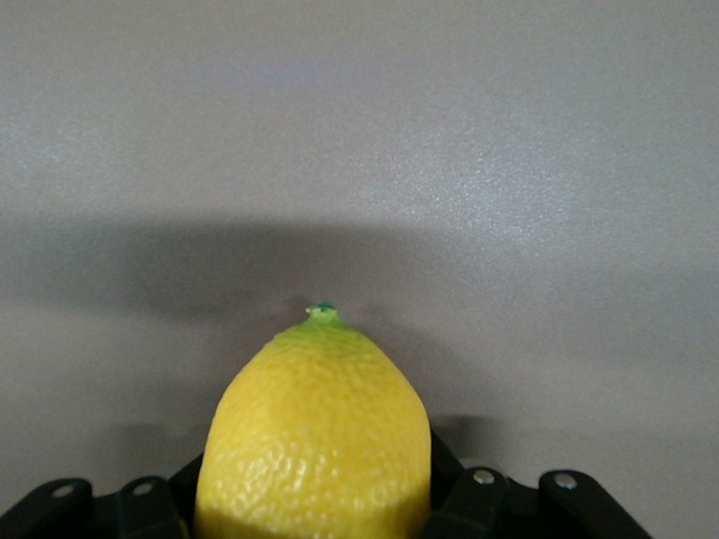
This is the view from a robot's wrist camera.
distance camera the spot at 138,436
(in mm) Reply in plain English.
That's 151 mm.
Of the two, the spot at 399,475 and the spot at 428,113, which is closest to the camera? Reply in plain English.
Closer: the spot at 399,475
Is the distance from the camera to the lemon @ 316,439 greater than the distance to the spot at 176,147?
nope
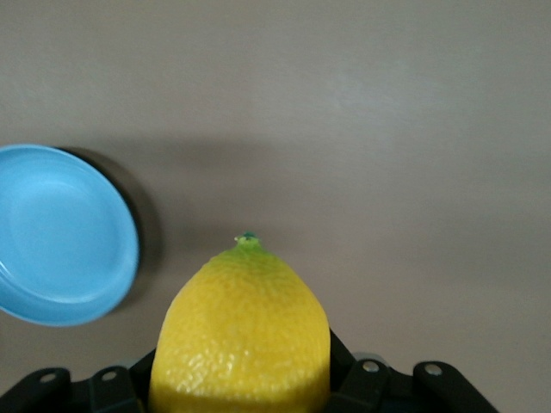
distance camera the blue plate @ 61,236
(in mm) Reply in plain English.
That's 358 mm.
Of the two, the lemon @ 242,332 and the spot at 127,238, which is closest to the camera? Reply in plain English.
Closer: the lemon @ 242,332
